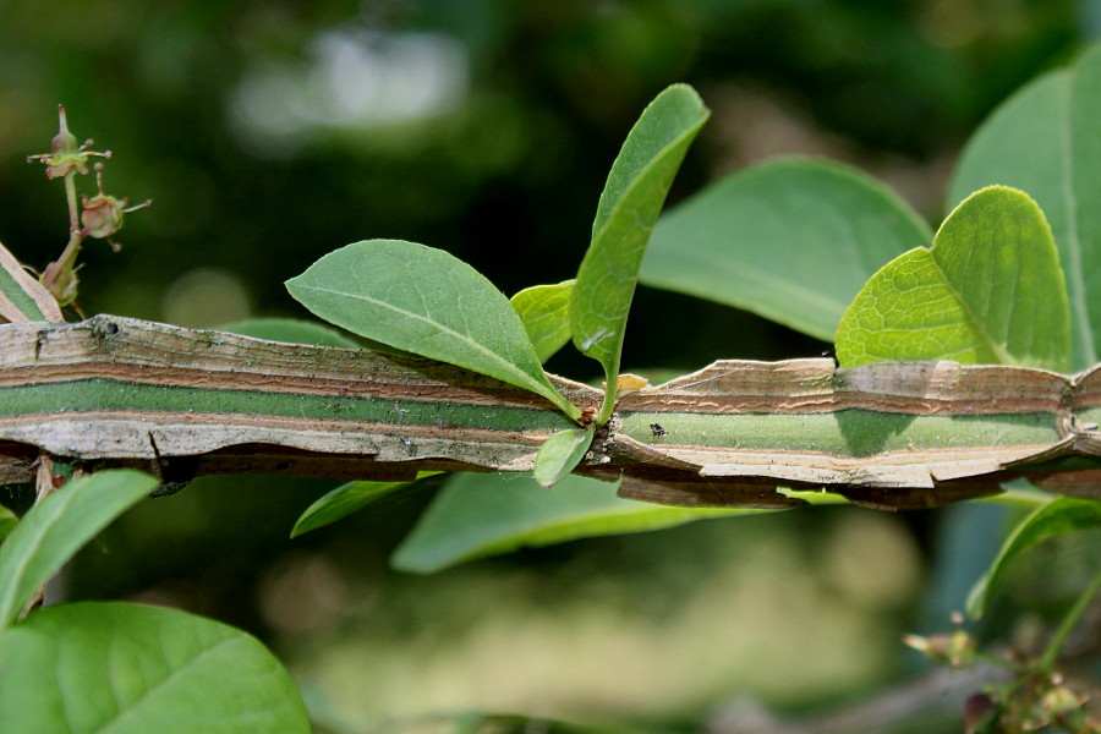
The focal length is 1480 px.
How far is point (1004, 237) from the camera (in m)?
0.14
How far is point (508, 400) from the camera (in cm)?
12.9
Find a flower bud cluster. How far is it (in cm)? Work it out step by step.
Location: (88, 214)
Opposite edges: (64, 109), (71, 302)
Size in the image = √((71 - 64)² + (302 - 109)²) = 193 px
True size ≈ 1.7 cm
Depth = focal length · true size / size in the image = 1480 · 1.7 / 193 = 13.0 cm
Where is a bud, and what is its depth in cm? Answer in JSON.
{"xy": [104, 212], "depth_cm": 12.9}
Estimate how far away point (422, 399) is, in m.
0.13
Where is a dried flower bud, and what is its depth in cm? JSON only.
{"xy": [66, 152], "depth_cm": 12.9}
